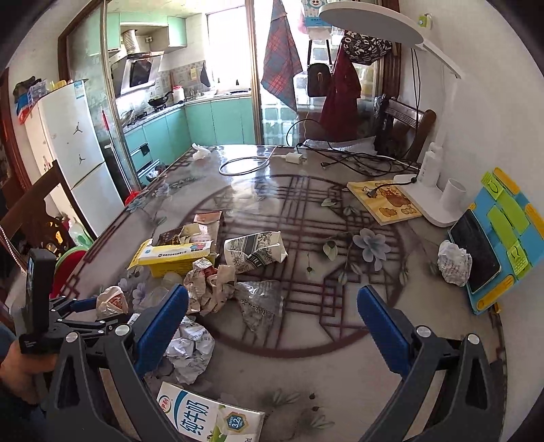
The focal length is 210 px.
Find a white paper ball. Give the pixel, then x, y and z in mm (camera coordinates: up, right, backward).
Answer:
(191, 349), at (-129, -87, -185)

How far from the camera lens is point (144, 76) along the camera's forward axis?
180.7cm

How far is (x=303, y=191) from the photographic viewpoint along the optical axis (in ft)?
1.544

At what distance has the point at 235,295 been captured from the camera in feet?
0.890

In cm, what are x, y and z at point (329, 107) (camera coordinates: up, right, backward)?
(60.5, 28.1, -88.5)

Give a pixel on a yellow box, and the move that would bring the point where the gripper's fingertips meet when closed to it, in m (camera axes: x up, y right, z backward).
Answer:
(173, 255), offset (0.000, -0.140, -0.141)

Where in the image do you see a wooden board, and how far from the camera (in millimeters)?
(384, 200), 422 millimeters

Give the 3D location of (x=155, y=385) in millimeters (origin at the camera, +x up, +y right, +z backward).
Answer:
(-197, -147, -177)

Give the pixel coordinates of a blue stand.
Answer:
(499, 238)

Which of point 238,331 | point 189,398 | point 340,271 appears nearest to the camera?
point 189,398

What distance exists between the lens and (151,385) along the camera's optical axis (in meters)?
0.176

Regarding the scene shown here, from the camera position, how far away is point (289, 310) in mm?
263

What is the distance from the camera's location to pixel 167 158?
230.5 centimetres

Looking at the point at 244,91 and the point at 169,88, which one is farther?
the point at 169,88

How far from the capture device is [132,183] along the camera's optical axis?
156.8 centimetres

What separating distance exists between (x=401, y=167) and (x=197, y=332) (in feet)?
2.269

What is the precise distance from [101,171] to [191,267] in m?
1.848

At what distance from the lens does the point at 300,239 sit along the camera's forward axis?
0.359 metres

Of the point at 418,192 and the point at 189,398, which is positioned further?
the point at 418,192

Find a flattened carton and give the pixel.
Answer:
(254, 251)

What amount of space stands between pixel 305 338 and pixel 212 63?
11.320 feet

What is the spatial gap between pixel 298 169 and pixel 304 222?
22.1 centimetres

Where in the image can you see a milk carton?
[211,418]
